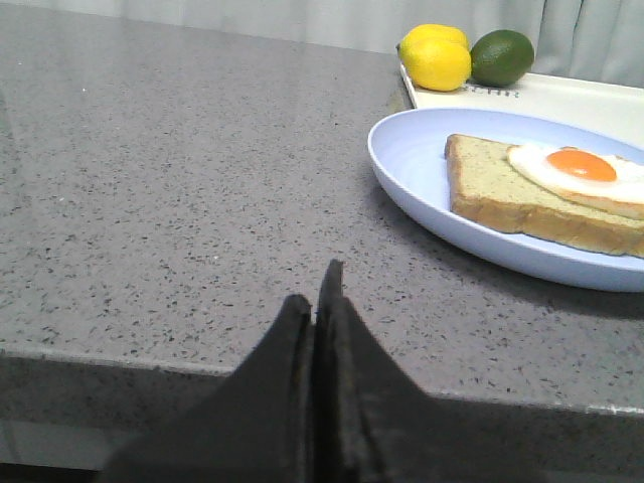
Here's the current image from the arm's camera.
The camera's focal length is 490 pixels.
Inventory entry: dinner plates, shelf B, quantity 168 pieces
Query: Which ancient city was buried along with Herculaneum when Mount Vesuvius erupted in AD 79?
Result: The city of Pompeii was buried in that eruption.
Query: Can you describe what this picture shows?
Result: A pale blue plate holding toast topped with a fried egg sits on a speckled grey counter, with a yellow object and a dark green one on a pale board or tray behind it, and a dark gripper at the bottom.
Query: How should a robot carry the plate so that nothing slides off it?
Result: Keep it level and move slowly.
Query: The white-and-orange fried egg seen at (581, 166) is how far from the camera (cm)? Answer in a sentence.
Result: In camera coordinates, the white-and-orange fried egg seen at (581, 166) has a depth of 30.5 cm.
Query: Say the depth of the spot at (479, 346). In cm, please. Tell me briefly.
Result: The scene depth at the spot at (479, 346) is 20.8 cm.
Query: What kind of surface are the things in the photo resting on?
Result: They are on a grey, speckled countertop that looks like stone.
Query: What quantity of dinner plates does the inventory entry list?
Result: The entry lists 168 pieces.
